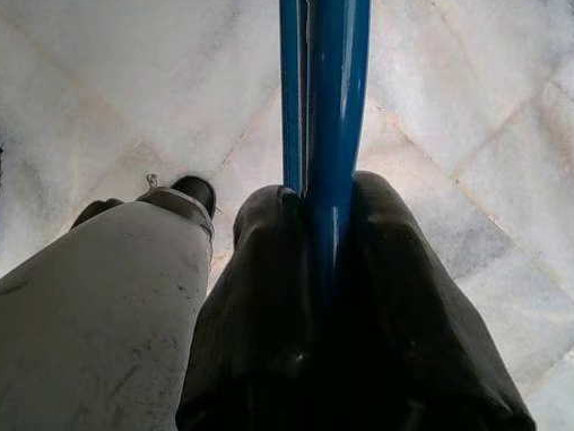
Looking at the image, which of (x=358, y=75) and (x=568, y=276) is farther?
(x=568, y=276)

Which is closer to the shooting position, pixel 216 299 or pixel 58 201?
pixel 216 299

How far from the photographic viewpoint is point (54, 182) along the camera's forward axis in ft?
1.93

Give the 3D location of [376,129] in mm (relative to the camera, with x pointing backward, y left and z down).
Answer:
(-643, -124, -119)

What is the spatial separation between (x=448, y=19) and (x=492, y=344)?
674mm

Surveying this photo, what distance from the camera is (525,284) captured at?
27.64 inches

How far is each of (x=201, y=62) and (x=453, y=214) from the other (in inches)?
16.17

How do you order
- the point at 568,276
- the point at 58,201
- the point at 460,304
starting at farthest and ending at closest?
the point at 568,276, the point at 58,201, the point at 460,304

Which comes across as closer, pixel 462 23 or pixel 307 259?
pixel 307 259

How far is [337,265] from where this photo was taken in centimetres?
7.2

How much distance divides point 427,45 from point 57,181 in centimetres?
53.4

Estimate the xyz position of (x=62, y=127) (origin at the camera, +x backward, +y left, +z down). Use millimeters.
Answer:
(-582, 293, -115)

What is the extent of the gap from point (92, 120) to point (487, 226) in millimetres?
572

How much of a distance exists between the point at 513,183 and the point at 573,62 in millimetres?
190

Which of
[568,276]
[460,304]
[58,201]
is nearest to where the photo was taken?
[460,304]

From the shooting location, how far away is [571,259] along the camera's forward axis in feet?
2.32

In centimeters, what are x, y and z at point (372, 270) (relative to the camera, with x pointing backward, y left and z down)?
(-6.6, -1.2, 0.8)

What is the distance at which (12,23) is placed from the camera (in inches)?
22.05

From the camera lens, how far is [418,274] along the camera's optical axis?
0.06m

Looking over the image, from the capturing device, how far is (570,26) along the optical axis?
2.193 ft

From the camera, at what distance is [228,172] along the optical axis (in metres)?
0.61

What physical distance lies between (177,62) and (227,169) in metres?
0.15

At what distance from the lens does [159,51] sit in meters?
0.59
